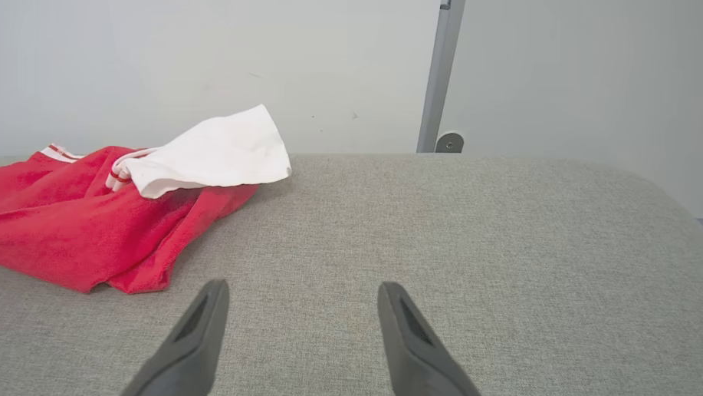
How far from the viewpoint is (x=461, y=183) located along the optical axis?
37.5cm

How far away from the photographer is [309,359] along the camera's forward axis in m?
0.219

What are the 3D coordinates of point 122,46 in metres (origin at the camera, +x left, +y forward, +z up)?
(0.325, 0.511, 0.217)

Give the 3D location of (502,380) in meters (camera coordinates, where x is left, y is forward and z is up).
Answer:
(-0.085, 0.223, -0.104)

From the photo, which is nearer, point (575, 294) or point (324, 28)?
point (575, 294)

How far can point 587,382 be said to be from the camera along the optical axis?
0.744ft

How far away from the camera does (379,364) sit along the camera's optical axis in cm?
22.2

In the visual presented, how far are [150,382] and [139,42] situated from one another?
57.4cm

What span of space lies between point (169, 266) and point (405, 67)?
0.437 meters

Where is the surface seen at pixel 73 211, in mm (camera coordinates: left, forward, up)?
(198, 246, -9)

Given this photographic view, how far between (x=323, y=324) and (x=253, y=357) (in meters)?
0.048

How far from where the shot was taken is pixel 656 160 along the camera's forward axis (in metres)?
0.661

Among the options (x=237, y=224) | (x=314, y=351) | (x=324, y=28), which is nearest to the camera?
(x=314, y=351)

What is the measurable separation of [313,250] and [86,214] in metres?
0.165

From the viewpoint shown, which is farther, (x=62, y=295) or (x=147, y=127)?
(x=147, y=127)

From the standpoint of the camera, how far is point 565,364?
0.771 ft

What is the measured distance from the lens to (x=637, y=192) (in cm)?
38.6

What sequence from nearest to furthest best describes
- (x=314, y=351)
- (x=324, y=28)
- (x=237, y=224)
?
(x=314, y=351), (x=237, y=224), (x=324, y=28)

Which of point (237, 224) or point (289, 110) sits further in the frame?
point (289, 110)

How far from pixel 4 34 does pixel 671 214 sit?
81.8cm

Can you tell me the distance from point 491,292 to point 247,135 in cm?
22.4

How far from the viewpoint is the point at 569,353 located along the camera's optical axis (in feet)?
0.788

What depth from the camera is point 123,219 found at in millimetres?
243
